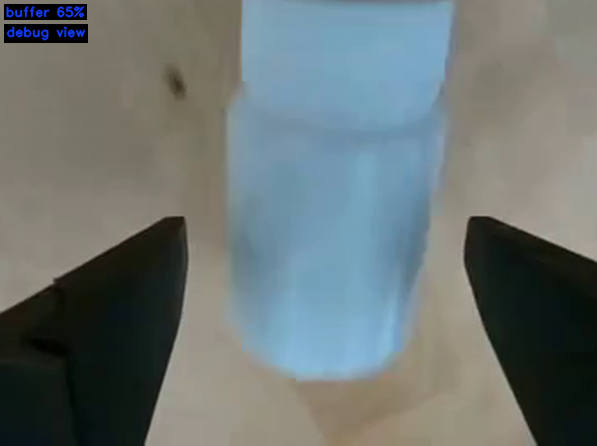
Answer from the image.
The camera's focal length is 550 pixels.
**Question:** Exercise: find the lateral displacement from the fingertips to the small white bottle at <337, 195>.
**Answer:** right by 0.001 m

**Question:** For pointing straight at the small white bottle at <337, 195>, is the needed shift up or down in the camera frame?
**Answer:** up

